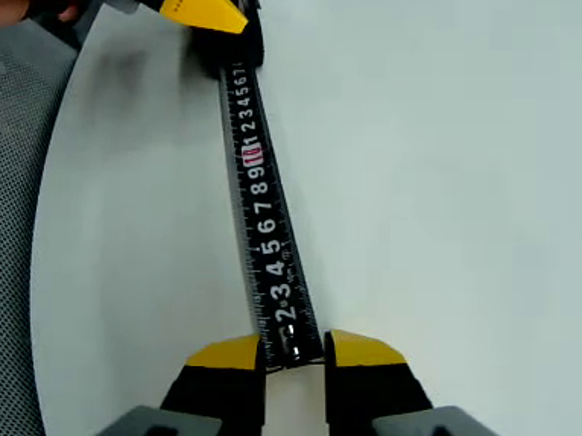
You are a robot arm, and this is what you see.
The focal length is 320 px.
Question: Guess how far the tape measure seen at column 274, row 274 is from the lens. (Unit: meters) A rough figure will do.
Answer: Maybe 0.12 meters.

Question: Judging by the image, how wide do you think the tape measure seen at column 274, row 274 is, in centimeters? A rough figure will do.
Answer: Just about 2 centimeters.

